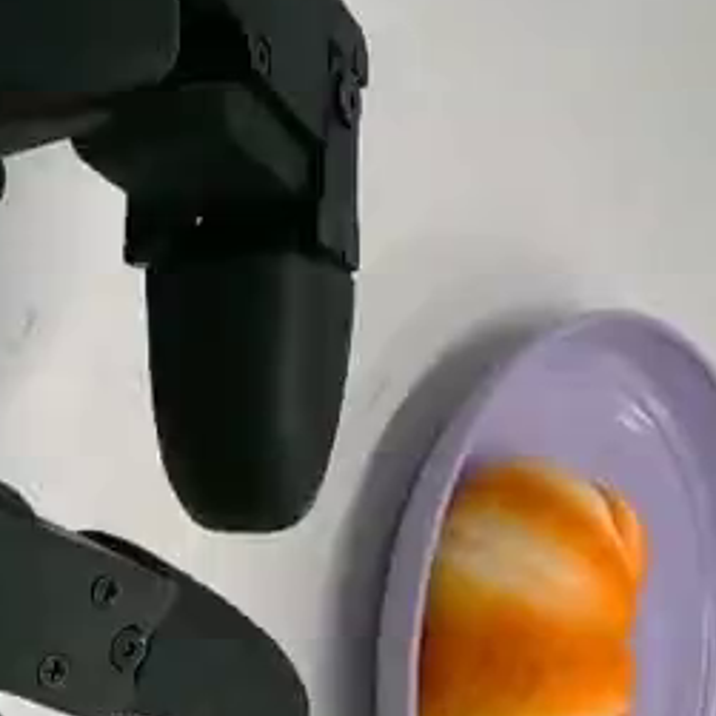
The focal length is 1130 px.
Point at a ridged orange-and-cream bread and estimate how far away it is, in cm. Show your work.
Pixel: (543, 551)
Endpoints: (423, 658), (631, 674)
Span in pixels = √((631 - 423)² + (674 - 658)²) = 209 px
True span ≈ 5.1 cm
Distance from the camera = focal length × true span / span in pixels = 1130 × 5.1 / 209 = 27.6 cm
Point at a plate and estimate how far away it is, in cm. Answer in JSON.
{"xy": [609, 395], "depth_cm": 34.4}
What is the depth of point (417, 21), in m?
0.312
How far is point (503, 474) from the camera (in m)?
0.291
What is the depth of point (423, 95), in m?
0.312
